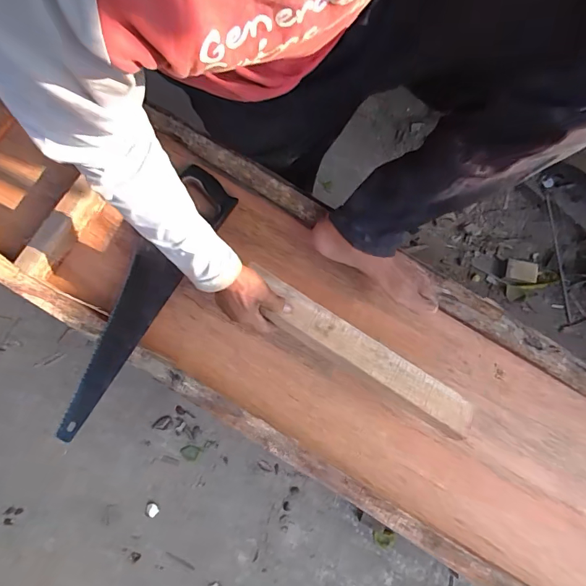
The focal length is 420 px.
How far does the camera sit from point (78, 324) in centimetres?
68.9

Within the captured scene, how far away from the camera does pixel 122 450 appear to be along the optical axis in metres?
1.183

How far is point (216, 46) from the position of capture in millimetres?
299

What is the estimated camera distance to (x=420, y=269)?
28.44 inches

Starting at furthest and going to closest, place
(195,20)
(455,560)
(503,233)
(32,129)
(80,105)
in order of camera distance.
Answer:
(503,233)
(455,560)
(32,129)
(80,105)
(195,20)

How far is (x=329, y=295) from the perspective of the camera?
2.526 ft

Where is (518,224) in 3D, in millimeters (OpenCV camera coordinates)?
(686, -207, 1277)

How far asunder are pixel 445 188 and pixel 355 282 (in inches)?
10.46

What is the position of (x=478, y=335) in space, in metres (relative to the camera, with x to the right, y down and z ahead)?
(0.343, 0.078, 0.776)

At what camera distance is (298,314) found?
64.9 cm

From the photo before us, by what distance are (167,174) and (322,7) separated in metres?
0.276

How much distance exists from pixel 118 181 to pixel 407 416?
585 mm

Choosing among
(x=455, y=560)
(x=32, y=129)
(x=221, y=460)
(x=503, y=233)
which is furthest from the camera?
(x=503, y=233)

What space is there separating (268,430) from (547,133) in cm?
55.3

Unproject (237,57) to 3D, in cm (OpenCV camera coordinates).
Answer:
(-4.3, -18.3, 32.7)

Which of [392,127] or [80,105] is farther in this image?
[392,127]

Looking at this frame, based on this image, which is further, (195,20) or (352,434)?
(352,434)

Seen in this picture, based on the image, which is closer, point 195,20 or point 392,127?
point 195,20

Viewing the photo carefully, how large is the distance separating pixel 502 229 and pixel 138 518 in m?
1.338

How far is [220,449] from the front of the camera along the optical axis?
3.833 ft

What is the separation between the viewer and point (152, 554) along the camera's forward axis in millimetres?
1124

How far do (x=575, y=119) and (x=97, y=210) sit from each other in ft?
2.342

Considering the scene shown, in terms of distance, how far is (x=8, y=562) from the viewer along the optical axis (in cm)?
123.5
